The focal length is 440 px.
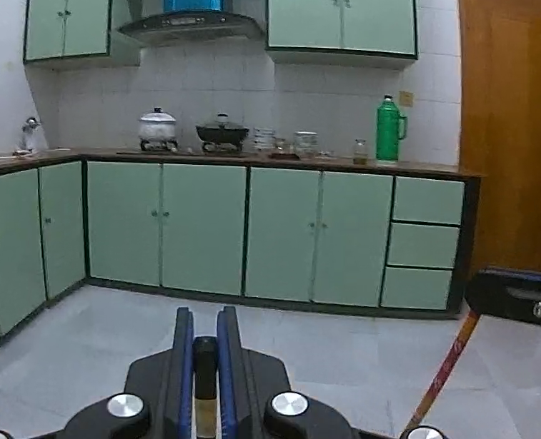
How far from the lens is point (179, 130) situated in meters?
2.712

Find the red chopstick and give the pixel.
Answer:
(444, 378)

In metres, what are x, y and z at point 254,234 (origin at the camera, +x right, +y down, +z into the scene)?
(-0.084, 0.077, 2.252)

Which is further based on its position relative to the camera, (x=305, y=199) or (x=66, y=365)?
(x=305, y=199)

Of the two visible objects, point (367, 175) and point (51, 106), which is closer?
point (367, 175)

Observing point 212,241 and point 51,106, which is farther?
point 51,106

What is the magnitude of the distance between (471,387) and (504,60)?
1973 millimetres

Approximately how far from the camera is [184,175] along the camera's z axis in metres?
2.236

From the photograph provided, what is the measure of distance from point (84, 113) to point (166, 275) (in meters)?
1.317

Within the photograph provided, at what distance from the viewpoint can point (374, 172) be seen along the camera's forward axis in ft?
6.895

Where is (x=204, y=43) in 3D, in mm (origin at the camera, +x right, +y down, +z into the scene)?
(-397, -1111, 2591)

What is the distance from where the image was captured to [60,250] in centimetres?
210.5

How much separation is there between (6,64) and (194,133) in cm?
127.2

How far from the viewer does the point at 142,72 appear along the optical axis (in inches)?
105.16

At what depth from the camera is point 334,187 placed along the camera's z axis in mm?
2146

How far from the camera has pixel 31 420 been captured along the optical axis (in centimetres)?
118.4

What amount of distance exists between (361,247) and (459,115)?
1103mm

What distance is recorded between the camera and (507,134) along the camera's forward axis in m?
2.482
